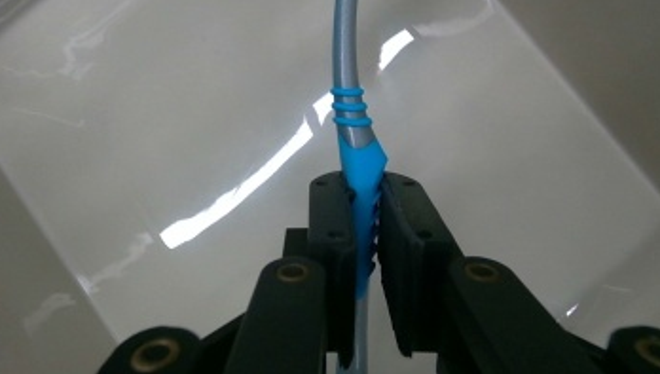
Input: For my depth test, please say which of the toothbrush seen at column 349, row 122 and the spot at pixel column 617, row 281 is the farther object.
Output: the spot at pixel column 617, row 281
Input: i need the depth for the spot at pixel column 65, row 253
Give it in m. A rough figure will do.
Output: 0.15 m
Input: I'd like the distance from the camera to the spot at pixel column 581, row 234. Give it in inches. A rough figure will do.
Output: 5 in
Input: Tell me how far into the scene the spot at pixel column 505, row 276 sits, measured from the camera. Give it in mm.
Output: 68 mm
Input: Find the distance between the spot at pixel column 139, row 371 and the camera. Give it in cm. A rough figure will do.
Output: 5 cm
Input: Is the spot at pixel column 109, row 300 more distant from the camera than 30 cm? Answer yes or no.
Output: no
